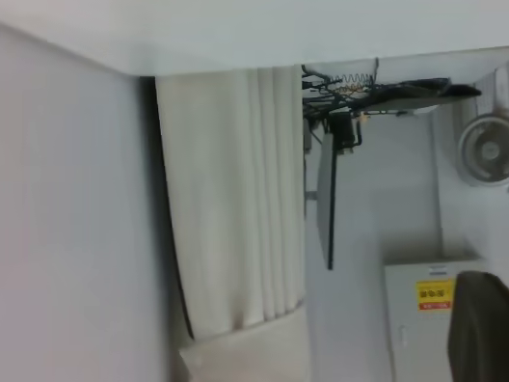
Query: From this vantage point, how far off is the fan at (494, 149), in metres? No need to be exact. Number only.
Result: 2.58
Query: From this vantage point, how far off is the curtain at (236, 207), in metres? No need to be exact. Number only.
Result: 0.71
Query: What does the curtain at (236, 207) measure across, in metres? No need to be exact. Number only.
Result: 0.18
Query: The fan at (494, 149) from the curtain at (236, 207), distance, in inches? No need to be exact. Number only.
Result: 83
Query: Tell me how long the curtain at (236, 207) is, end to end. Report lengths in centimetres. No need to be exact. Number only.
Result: 32
